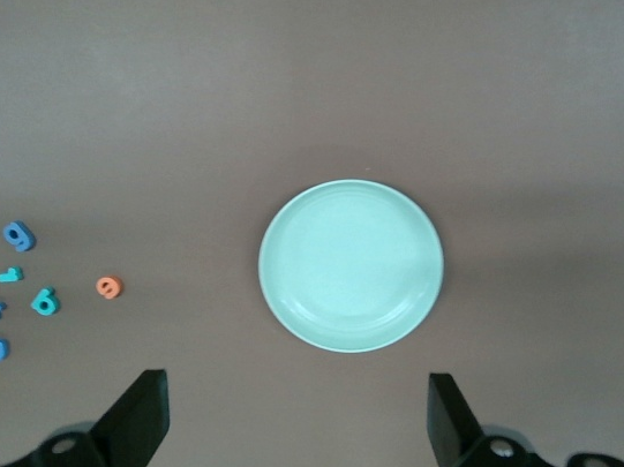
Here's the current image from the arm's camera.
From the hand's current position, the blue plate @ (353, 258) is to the right.
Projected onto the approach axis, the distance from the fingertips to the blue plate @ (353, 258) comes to 34.0 centimetres.
